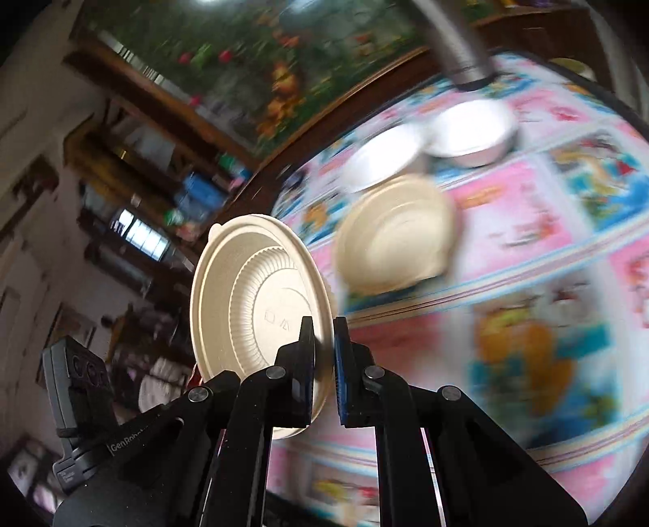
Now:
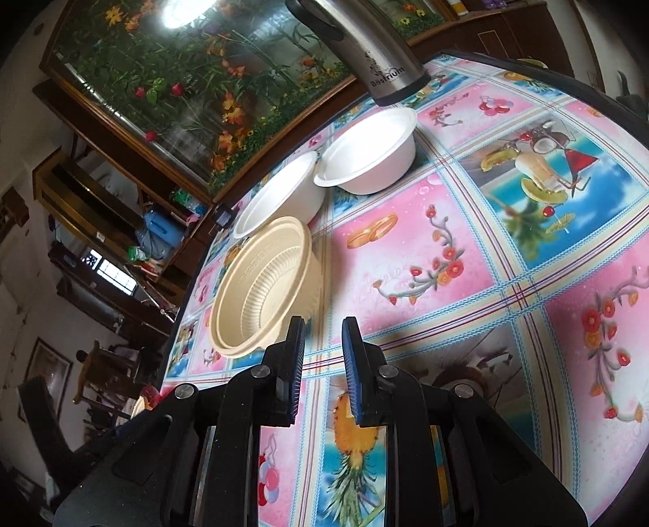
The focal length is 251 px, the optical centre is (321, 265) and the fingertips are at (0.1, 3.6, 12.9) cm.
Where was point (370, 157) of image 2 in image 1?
[481, 139]
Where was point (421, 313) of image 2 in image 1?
[531, 257]
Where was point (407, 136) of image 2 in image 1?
[510, 128]
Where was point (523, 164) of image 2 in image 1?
[588, 164]
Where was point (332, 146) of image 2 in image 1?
[435, 123]
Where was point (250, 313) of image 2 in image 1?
[368, 259]
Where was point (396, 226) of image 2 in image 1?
[503, 194]
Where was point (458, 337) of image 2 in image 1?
[556, 273]
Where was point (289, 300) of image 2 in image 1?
[443, 239]
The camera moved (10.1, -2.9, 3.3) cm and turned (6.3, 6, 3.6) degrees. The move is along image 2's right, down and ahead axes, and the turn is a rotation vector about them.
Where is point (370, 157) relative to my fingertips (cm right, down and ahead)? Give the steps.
In image 1: (481, 139)
Lens distortion: too large to triangulate
Depth ≈ 26.4 cm
Right of the camera ≈ 5.7 cm
Down from the camera ≈ -12.3 cm
Offset = (right, down, depth) - fingertips = (5.7, -12.3, 26.4) - (0.1, 3.6, 12.9) = (5.6, -15.9, 13.5) cm
Between the fingers? no
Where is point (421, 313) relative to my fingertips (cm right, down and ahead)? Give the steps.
In image 1: (531, 257)
Lens distortion: too large to triangulate
Depth ≈ 14.2 cm
Right of the camera ≈ 6.1 cm
Down from the camera ≈ 2.9 cm
Offset = (right, down, depth) - fingertips = (6.1, 2.9, 14.2) - (0.1, 3.6, 12.9) = (6.0, -0.7, 1.3) cm
Between the fingers? no
